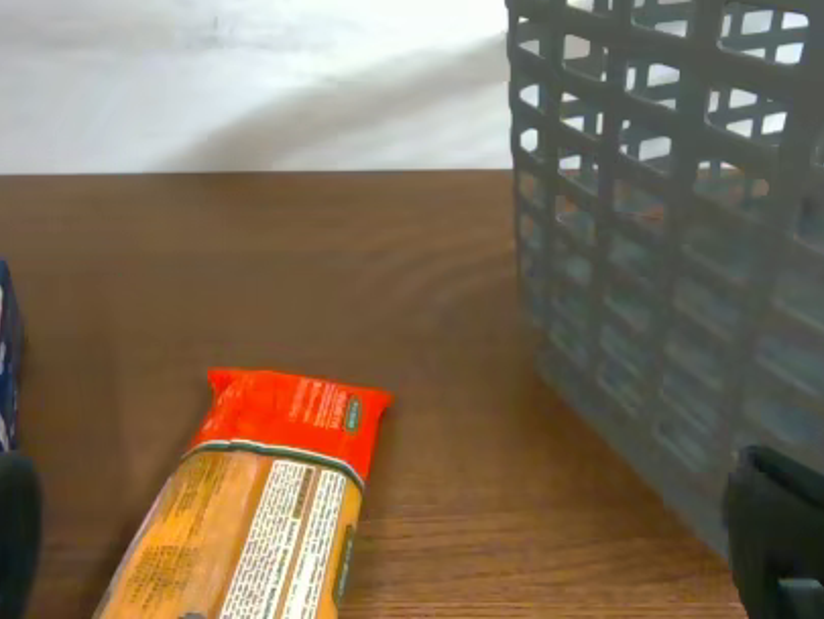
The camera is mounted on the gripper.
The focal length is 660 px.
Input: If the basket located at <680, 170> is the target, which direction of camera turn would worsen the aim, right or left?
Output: Left.
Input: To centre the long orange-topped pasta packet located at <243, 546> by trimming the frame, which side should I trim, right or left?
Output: Right.
